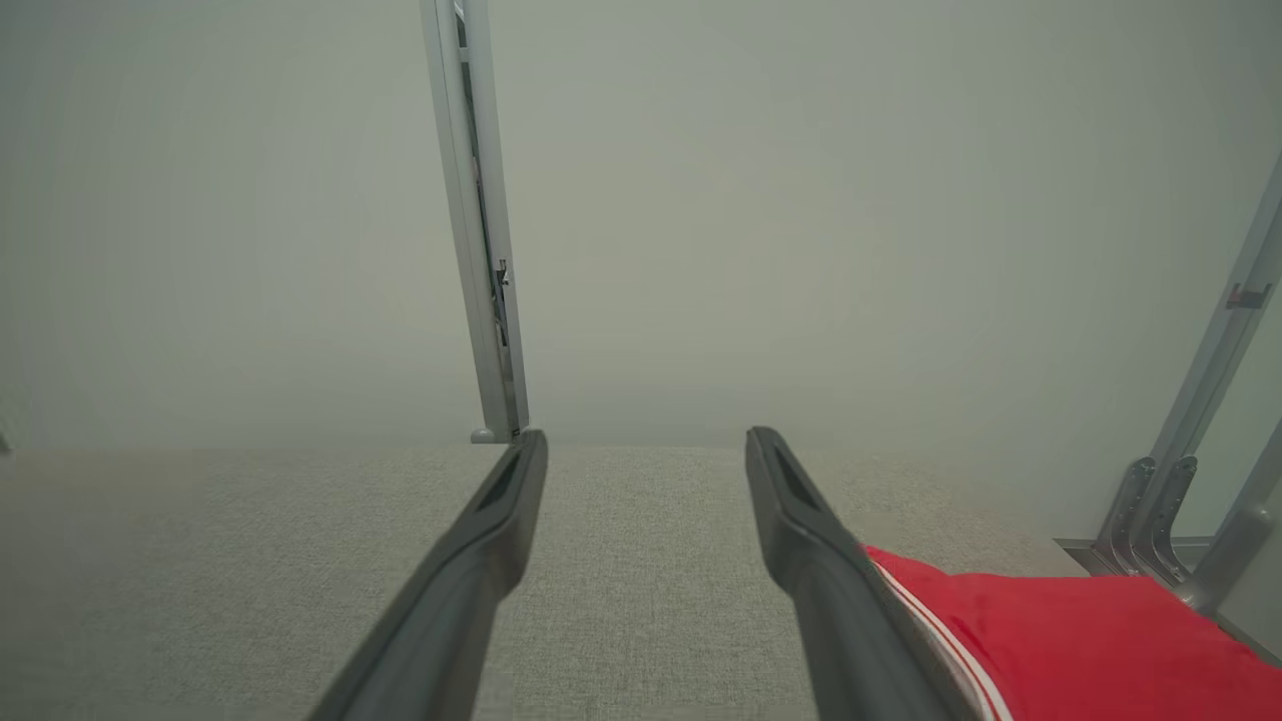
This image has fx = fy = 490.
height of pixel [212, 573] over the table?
Its height is 0.000 m.
